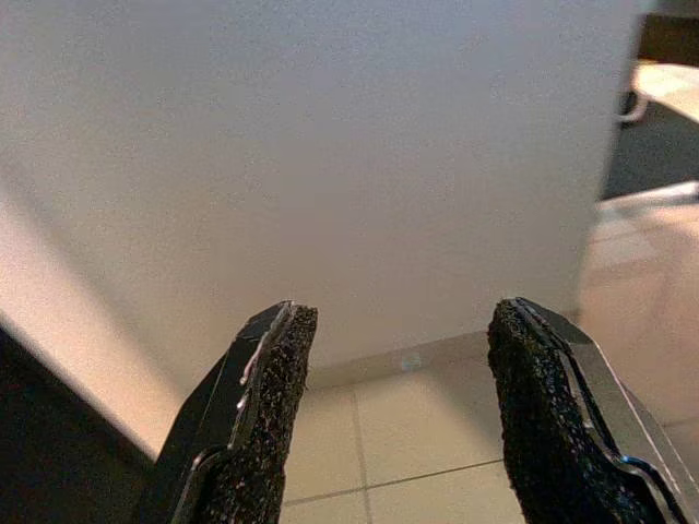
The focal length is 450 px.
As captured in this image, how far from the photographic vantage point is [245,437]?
69 millimetres

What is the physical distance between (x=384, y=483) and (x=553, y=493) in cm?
92.8

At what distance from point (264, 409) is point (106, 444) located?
798 millimetres

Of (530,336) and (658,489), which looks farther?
(530,336)

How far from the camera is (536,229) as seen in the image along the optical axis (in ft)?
2.78

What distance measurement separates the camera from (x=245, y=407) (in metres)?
0.07

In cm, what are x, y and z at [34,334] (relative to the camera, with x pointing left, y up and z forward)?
(44.3, -10.3, 61.5)

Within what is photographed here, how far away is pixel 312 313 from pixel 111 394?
784 mm

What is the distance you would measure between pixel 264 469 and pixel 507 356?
5.2 centimetres

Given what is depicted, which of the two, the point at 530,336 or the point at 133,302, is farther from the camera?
the point at 133,302

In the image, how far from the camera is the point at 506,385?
0.319 feet

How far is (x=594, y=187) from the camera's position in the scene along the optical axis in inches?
32.51

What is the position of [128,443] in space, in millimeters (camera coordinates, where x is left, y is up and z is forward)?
(392, -319, 770)

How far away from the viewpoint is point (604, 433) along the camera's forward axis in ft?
0.22

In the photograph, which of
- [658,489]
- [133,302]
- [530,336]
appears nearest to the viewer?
[658,489]

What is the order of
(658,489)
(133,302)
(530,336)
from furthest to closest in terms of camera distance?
(133,302) → (530,336) → (658,489)

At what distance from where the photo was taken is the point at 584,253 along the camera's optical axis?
907 millimetres

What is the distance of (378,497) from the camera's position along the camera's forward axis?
0.89 metres

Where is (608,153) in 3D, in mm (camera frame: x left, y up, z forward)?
(-463, 195, 802)

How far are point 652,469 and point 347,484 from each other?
955mm

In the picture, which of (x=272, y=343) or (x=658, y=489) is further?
(x=272, y=343)

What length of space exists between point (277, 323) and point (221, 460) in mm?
32

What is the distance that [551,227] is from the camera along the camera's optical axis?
0.85m
